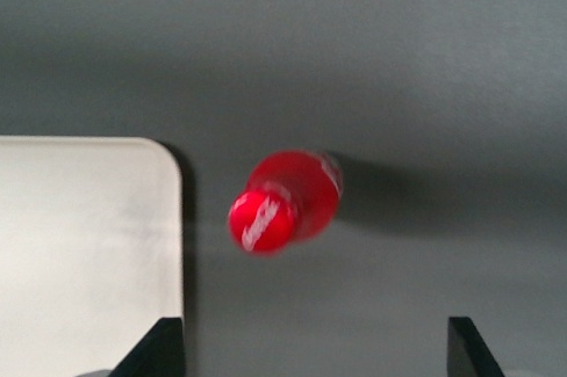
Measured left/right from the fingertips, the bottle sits 0.5 inches left.
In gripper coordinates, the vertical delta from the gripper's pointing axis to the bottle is 1.4 inches up.
